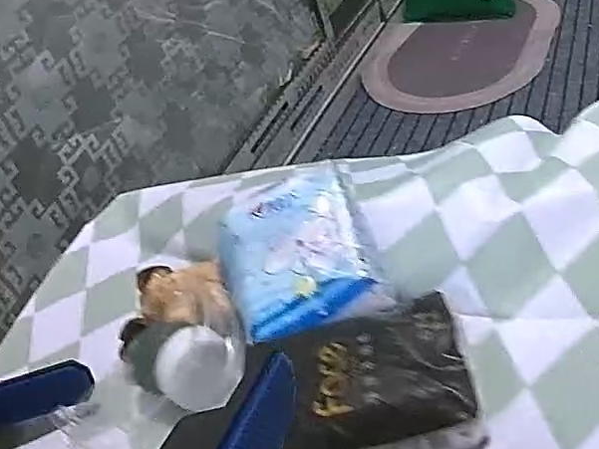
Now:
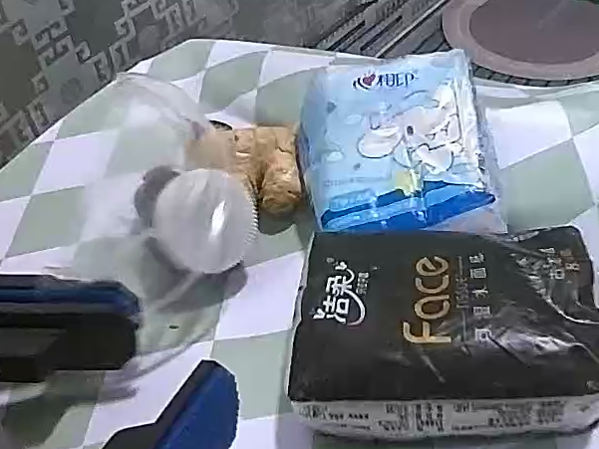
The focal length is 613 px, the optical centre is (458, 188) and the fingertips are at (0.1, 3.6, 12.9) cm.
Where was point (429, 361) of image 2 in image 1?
[337, 427]
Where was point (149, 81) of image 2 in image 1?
[96, 242]
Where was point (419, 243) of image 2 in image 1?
[319, 336]
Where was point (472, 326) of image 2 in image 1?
[364, 393]
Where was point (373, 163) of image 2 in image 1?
[277, 278]
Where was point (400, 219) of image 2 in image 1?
[307, 318]
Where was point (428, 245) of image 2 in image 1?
[326, 336]
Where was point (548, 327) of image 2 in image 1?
[422, 380]
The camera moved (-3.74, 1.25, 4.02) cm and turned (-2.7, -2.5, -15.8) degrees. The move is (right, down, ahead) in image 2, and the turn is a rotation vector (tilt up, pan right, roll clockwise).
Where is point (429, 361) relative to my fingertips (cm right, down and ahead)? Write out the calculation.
Same point in image 1: (337, 427)
Lens distortion: too large to triangulate
Depth by eye ≈ 12.7 cm
Right of the camera = (x - centre x) * depth / focal length = (429 - 458) * 12.7 / 613 = -0.6 cm
Down from the camera = (y - centre y) * depth / focal length = (361 - 188) * 12.7 / 613 = 3.6 cm
Offset = (right, down, depth) - fingertips = (-0.6, 3.6, 12.7) - (0.1, 3.6, 12.9) = (-0.7, 0.0, -0.2) cm
If I closed now, would that point be between the fingertips? yes
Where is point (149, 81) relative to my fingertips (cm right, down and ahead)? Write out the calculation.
Same point in image 1: (96, 242)
Lens distortion: too large to triangulate
Depth by eye ≈ 24.8 cm
Right of the camera ≈ -14.0 cm
Down from the camera ≈ -4.9 cm
Offset = (right, down, depth) - fingertips = (-14.0, -4.9, 24.8) - (0.1, 3.6, 12.9) = (-14.1, -8.5, 11.9) cm
If I closed now, would that point be between the fingertips? no
